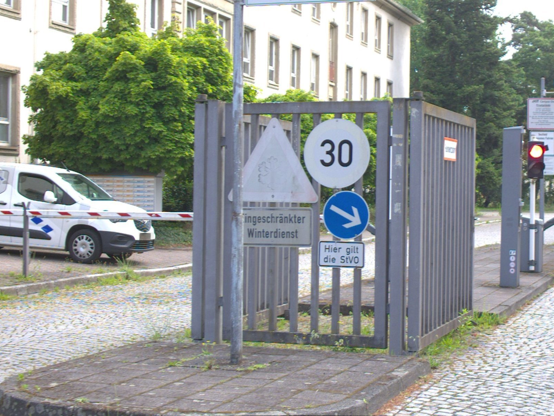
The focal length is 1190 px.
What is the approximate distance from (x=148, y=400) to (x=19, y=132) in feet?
79.2

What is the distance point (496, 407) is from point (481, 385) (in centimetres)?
81

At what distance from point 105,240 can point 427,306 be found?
509 inches

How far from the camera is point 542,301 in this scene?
15.5 m

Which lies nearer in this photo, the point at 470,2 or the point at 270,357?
the point at 270,357

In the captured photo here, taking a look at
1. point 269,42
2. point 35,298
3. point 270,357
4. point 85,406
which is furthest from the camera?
point 269,42

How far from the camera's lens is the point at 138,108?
25978 mm

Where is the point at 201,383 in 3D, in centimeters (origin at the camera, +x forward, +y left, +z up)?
(817, 52, -120)

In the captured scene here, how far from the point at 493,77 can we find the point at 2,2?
44.0 m

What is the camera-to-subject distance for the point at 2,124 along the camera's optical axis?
29593 millimetres

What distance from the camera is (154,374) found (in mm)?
8496

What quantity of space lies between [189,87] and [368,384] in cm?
1865

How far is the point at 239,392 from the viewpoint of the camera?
25.6 ft

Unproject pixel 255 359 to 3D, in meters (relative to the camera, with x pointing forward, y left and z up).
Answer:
(9.25, 0.17, -1.17)

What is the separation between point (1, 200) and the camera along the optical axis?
22749 millimetres

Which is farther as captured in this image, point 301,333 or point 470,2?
point 470,2

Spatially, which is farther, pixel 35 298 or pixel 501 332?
pixel 35 298

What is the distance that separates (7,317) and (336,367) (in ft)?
19.8

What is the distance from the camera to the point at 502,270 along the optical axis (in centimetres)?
1925

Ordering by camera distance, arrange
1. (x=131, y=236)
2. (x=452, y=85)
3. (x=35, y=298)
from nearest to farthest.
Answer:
(x=35, y=298), (x=131, y=236), (x=452, y=85)

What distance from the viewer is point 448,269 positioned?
10867 millimetres

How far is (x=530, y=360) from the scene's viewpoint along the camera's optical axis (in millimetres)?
10492

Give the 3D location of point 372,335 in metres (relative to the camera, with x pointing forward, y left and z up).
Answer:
(11.27, -0.91, -1.20)
